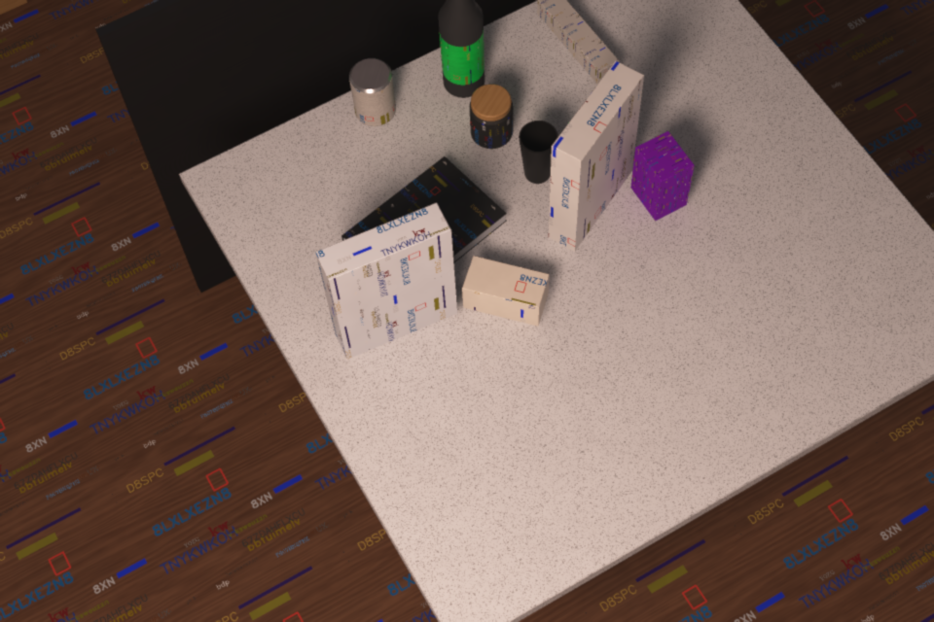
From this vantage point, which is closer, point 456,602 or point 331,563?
point 456,602

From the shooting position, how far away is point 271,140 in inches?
106.21

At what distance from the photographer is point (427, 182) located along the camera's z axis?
2.619 meters

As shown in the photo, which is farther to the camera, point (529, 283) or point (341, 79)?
point (341, 79)

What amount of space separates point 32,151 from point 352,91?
1399mm

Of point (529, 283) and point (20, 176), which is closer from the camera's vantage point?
point (529, 283)

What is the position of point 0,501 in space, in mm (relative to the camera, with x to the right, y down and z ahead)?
(-1021, 416, 3315)

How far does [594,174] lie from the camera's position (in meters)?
2.435

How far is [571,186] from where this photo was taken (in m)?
2.402

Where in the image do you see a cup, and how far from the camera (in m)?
(537, 150), 2.629 m

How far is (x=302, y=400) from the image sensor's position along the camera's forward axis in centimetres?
340.4

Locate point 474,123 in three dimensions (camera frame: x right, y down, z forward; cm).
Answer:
(1.3, -32.4, 262.4)

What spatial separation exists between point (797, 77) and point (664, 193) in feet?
1.313

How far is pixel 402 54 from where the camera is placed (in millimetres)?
3199

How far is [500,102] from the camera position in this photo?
2599mm

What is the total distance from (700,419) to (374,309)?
0.552 m

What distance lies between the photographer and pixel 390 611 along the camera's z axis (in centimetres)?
317.6

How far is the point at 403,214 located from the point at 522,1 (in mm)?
880
